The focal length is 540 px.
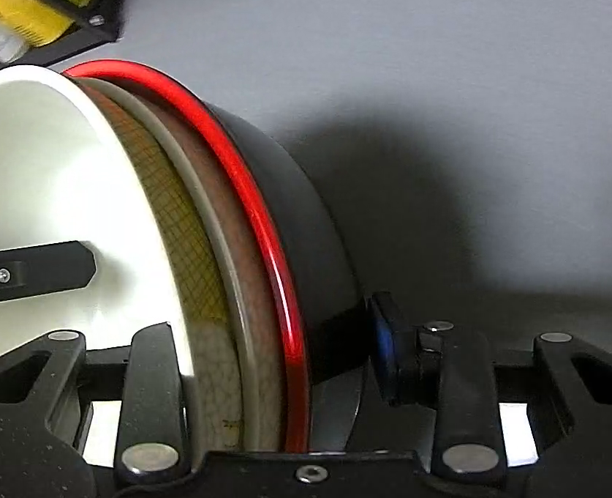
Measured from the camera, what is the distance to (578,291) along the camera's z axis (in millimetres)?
181

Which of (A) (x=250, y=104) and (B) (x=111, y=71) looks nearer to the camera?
(B) (x=111, y=71)

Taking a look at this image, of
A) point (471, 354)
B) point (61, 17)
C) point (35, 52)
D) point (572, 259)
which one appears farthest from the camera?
point (35, 52)

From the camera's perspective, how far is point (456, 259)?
0.208m

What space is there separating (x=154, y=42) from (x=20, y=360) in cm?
30.7

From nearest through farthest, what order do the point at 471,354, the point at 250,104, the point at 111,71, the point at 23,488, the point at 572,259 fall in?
the point at 23,488 < the point at 471,354 < the point at 111,71 < the point at 572,259 < the point at 250,104

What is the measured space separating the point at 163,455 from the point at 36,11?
384 millimetres

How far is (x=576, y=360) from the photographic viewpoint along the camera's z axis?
82 millimetres

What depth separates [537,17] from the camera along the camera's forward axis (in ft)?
0.666

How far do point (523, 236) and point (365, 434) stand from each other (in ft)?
0.329

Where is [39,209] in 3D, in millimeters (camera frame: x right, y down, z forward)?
(-98, -12, 182)

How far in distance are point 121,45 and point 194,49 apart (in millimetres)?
84

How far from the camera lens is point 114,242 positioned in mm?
186

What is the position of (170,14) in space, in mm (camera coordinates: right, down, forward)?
(-95, -158, 338)

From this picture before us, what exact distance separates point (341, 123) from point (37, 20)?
0.263m

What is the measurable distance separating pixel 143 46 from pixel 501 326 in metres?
0.294

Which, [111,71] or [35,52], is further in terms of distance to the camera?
[35,52]

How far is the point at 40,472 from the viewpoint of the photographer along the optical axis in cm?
5.4

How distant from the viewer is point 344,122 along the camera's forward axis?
24.7cm

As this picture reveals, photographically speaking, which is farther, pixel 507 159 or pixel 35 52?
pixel 35 52

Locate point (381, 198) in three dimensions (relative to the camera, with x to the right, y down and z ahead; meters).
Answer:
(0.032, -0.021, 0.230)

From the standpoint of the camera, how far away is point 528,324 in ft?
0.619

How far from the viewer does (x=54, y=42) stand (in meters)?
0.371
